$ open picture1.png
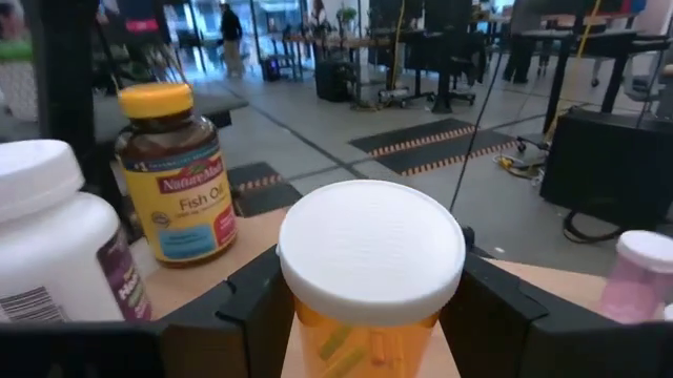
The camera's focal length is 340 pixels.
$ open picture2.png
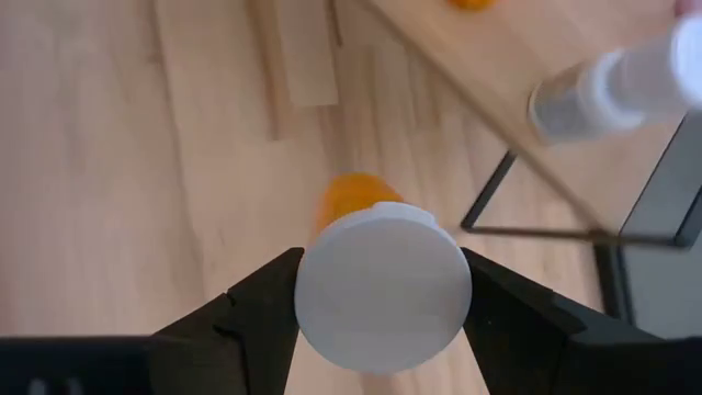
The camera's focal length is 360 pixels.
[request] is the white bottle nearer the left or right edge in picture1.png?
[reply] Left.
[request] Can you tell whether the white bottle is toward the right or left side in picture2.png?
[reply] Right.
